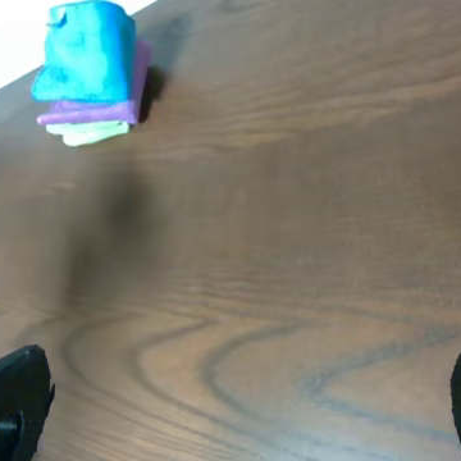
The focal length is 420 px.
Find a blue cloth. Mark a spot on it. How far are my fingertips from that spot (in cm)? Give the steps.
Where the fingertips would meet: at (245, 381), depth ≈ 9.5 cm
Blue cloth: at (86, 74), depth ≈ 50.7 cm
Ahead = object depth - fingertip depth = 50.7 - 9.5 = 41.2 cm
Right of the fingertips ≈ -19.5 cm
Down from the fingertips ≈ -22.3 cm
Total distance = √(ahead² + right² + down²) = √(41.2² + (-19.5)² + (-22.3)²) = 50.7 cm
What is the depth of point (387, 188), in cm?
32.0
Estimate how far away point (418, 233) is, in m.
0.294
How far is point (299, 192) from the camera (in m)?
0.367
